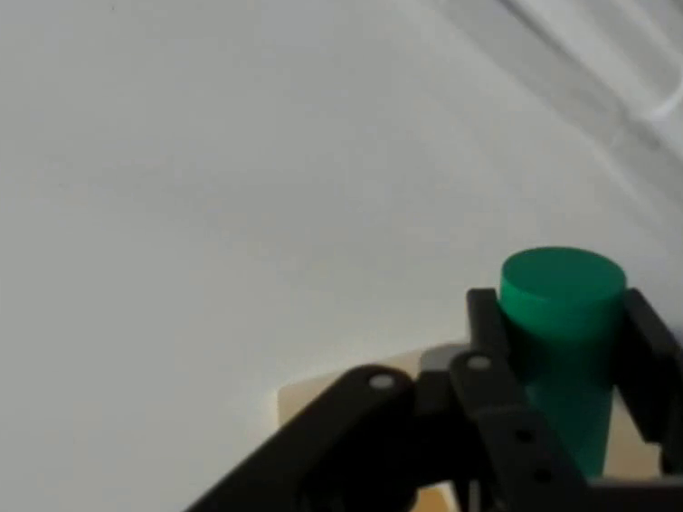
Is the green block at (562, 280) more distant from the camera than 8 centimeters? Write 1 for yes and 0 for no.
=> 1
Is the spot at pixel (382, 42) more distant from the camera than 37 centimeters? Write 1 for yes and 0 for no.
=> 0
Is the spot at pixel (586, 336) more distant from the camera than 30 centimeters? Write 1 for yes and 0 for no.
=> 0
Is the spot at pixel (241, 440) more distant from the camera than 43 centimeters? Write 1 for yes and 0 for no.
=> 0
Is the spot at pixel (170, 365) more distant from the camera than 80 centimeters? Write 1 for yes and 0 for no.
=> 0
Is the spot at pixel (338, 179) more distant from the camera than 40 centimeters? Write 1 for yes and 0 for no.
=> 0
